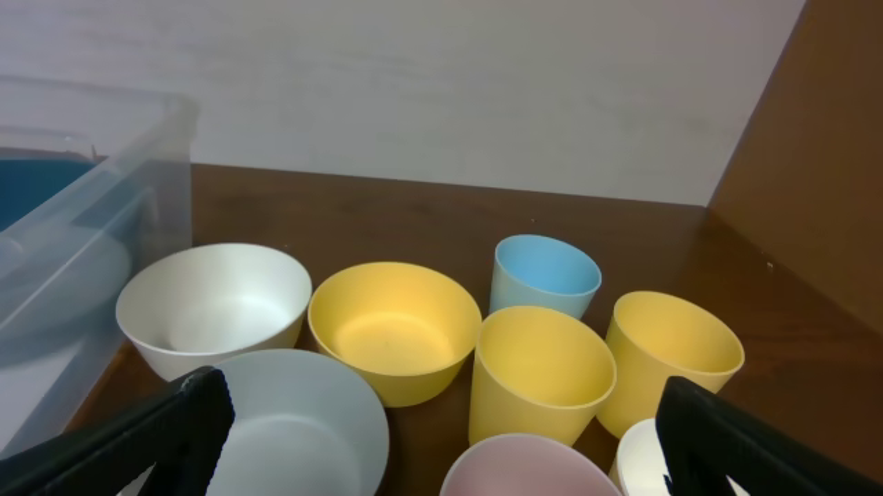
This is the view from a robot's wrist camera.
Is the yellow cup at <544, 376> to the gripper's left or to its right? Answer in a sentence.
With the gripper as reference, the yellow cup at <544, 376> sits to the right.

Compute the lateral displacement of the yellow bowl at <393, 316> from the center of the fingertips. I need it in centimeters. Answer in a sentence.
Laterally, the yellow bowl at <393, 316> lies away from the gripper tips by 3.7 centimetres to the left.

Which way to the blue cup at <547, 274> from the tool tip, left or right? Answer in a sentence.
Compared with the jaws, the blue cup at <547, 274> is off to the right.

How far is the container at <108, 225> laterally from where the fingertips are (centimeters)? Answer in a sentence.
The lateral move that lines the hand up with the container at <108, 225> is 19.4 centimetres to the left.

Ignoring left-right and up-down, how far ahead of the fingers along the gripper's pointing direction is the blue cup at <547, 274> (centimeters)? Answer in a sentence.
Projected onto the approach axis, the distance from the fingertips to the blue cup at <547, 274> comes to 24.0 centimetres.

